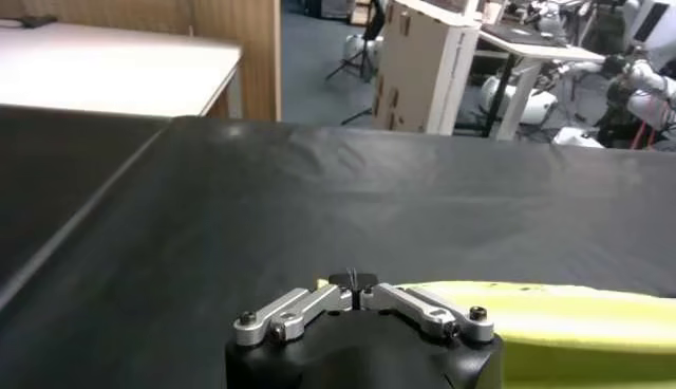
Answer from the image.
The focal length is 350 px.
**Question:** Depth of the spot at [113, 134] from the viewer? Reply in plain English.
**Answer:** The image puts the spot at [113, 134] at a depth of 0.523m.

**Question:** Is the spot at [399, 253] in front of the spot at [199, 149], as seen from the camera? Reply YES or NO.
**Answer:** YES.

**Question:** quick q: the spot at [341, 26] farther from cam than the spot at [433, 217]? Reply YES or NO.
**Answer:** YES.

**Question:** Camera-to-spot at [530, 124] range? Reply in plain English.
**Answer:** The distance between the camera and the spot at [530, 124] comes out to 2.796m.

**Question:** Is the spot at [266, 297] less than 0.8m from the camera? Reply YES or NO.
**Answer:** YES.

**Question:** Estimate, in the real 3D scene, the distance from the spot at [341, 26] to the spot at [433, 217]. Reply in plain English.
**Answer:** The spot at [341, 26] and the spot at [433, 217] are 5.593m apart.

